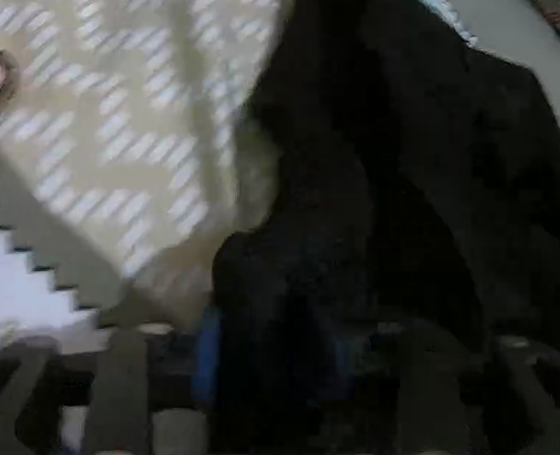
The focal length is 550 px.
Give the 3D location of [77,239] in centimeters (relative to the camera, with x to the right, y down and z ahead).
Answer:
(-6.9, 0.5, 17.8)

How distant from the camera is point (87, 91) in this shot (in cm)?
19.6

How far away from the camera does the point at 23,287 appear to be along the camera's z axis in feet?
0.53

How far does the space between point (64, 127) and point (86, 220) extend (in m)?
0.04

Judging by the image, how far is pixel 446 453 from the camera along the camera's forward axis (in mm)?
64

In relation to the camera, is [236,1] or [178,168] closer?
[178,168]

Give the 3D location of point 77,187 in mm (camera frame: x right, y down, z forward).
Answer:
(-71, -13, 183)

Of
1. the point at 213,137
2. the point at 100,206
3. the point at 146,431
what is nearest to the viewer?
the point at 146,431

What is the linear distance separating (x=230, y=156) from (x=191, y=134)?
0.062ft

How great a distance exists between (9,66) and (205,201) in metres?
0.09

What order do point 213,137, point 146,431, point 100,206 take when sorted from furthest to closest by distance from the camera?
point 213,137, point 100,206, point 146,431

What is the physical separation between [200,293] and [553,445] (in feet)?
0.50

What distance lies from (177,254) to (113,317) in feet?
0.12

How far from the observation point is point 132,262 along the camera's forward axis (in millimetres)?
187

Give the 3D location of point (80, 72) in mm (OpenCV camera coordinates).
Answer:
(-78, -59, 197)

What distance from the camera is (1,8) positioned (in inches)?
7.32

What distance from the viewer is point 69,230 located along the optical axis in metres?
0.18

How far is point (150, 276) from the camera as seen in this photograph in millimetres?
189

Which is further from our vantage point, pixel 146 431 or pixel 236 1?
pixel 236 1

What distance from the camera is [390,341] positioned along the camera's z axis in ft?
0.33

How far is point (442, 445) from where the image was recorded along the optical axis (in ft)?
0.21

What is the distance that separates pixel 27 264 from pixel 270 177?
10.8cm
